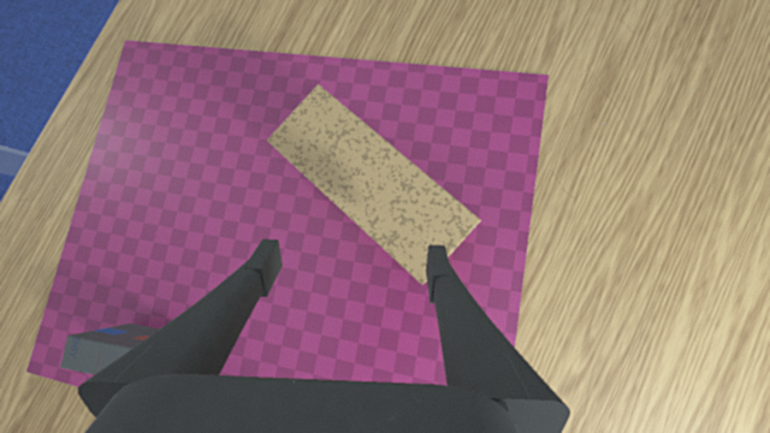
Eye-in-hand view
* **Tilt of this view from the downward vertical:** 11 degrees
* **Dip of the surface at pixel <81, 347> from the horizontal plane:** 0 degrees
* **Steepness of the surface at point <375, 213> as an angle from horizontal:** 0 degrees
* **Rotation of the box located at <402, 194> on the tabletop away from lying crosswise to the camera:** 43 degrees
